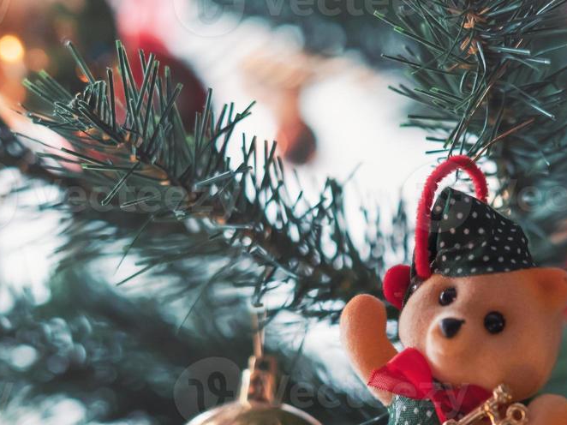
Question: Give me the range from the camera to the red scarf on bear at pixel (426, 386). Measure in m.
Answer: 0.422 m.

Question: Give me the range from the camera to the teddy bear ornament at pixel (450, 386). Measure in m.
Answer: 0.423 m.

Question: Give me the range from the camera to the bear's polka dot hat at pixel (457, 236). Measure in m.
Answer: 0.424 m.

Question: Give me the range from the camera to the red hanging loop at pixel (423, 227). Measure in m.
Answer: 0.429 m.

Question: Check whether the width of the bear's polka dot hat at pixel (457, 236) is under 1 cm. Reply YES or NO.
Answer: NO.

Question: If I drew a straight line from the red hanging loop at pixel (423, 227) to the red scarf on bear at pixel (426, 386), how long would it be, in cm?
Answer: 4.0 cm.

